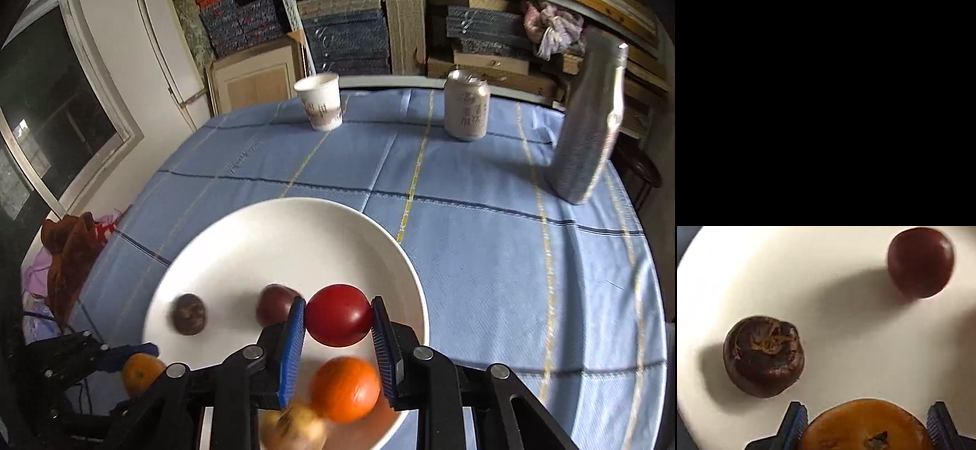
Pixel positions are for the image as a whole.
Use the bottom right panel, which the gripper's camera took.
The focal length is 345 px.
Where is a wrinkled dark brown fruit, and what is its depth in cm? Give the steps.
Location: (763, 356)
Opposite edges: (751, 316), (774, 396)
Size in pixels = sqrt((774 - 751)^2 + (396 - 316)^2) = 83 px
True size: about 4.0 cm
Depth = focal length * true size / size in pixels = 345 * 4.0 / 83 = 16.6 cm
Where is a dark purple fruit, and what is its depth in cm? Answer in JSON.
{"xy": [920, 262], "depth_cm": 18.0}
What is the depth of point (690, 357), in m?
0.153
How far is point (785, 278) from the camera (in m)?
0.205
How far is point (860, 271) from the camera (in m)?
0.213
